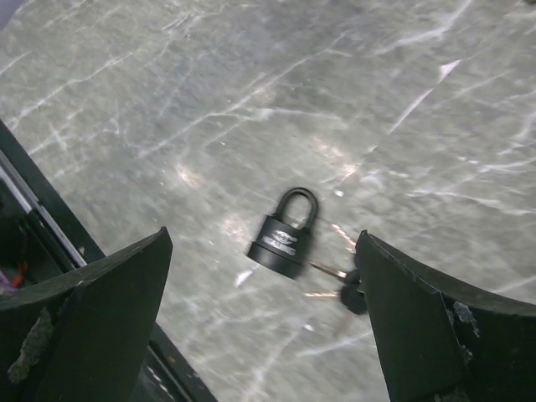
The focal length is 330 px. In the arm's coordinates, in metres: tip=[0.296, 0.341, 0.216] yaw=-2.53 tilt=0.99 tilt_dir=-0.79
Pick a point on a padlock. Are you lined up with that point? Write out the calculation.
Padlock: at (285, 234)
Spot straight below the gripper: (320, 234)
Gap right in the picture ≈ -0.032 m
Gap up in the picture ≈ 0.000 m
Picture right, in the arm's axes = (cos(yaw), sin(yaw)) = (cos(-2.53), sin(-2.53)) = (-0.819, -0.574)
Picture up, in the arm's axes = (-sin(yaw), cos(yaw)) = (0.574, -0.819)
Move = gap right * picture right + gap up * picture up = -0.032 * (-0.819, -0.574) + 0.000 * (0.574, -0.819) = (0.026, 0.018) m
Target = tip + move = (0.296, 0.341) + (0.026, 0.018) = (0.322, 0.359) m
Distance to move = sqrt(0.026^2 + 0.018^2) = 0.032 m
Lined up (within 0.02 m)? 0.032 >= 0.02, so no
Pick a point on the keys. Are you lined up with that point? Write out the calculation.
Keys: at (347, 291)
Spot straight below the gripper: (320, 234)
Gap right in the picture ≈ 0.028 m
Gap up in the picture ≈ -0.055 m
Picture right, in the arm's axes = (cos(yaw), sin(yaw)) = (cos(-2.53), sin(-2.53)) = (-0.819, -0.574)
Picture up, in the arm's axes = (-sin(yaw), cos(yaw)) = (0.574, -0.819)
Move = gap right * picture right + gap up * picture up = 0.028 * (-0.819, -0.574) + (-0.055) * (0.574, -0.819) = (-0.055, 0.029) m
Target = tip + move = (0.296, 0.341) + (-0.055, 0.029) = (0.241, 0.370) m
Distance to move = sqrt((-0.055)^2 + 0.029^2) = 0.062 m
Lined up (within 0.02 m)? 0.062 >= 0.02, so no
